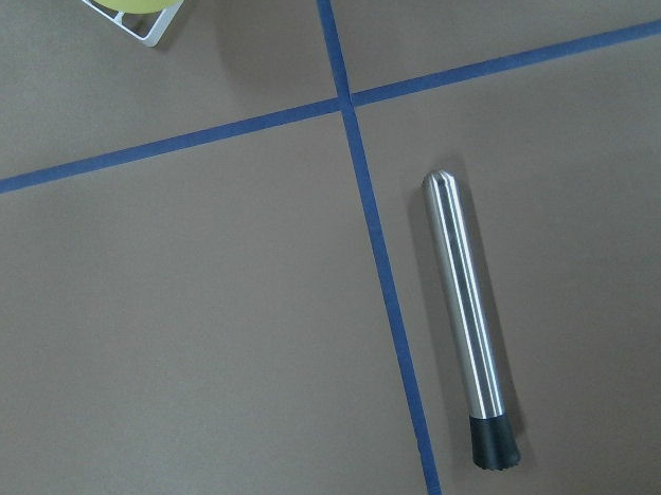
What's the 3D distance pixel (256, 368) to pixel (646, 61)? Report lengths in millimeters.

354 mm.

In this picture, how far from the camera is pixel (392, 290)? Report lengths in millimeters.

357 mm.

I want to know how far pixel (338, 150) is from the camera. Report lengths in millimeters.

355 mm.

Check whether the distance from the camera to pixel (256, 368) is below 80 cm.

Yes.

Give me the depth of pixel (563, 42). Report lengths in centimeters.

34.7 cm.

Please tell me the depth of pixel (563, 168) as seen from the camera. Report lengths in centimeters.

35.0 cm.

